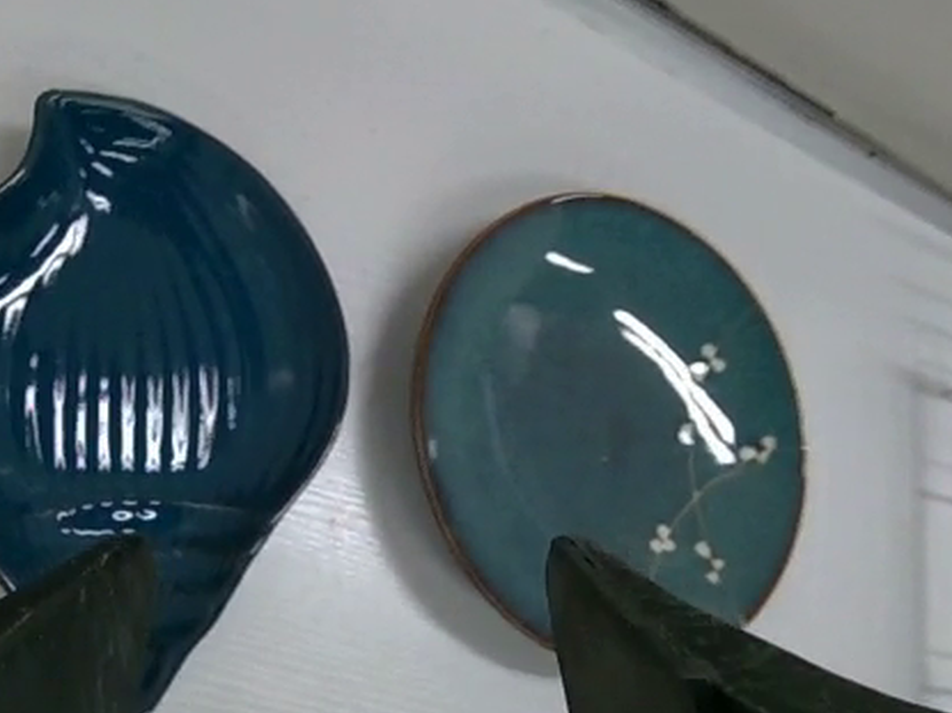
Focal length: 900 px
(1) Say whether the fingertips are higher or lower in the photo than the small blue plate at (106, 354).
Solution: The fingertips are lower in the photo.
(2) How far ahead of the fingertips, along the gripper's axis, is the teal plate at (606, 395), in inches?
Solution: Measured along the approach axis, the fingertips are short of the teal plate at (606, 395) by 8.0 inches.
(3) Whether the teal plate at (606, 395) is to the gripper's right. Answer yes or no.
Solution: yes
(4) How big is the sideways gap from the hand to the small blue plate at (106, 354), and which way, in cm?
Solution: The horizontal offset in the image from the tool tip to the small blue plate at (106, 354) is 8.9 centimeters left.
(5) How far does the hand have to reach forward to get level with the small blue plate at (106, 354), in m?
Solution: Along the gripper's pointing direction, the small blue plate at (106, 354) lies ahead of the fingertips by 0.143 meters.
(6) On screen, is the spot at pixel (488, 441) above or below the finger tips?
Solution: In the image, the spot at pixel (488, 441) is above the finger tips.
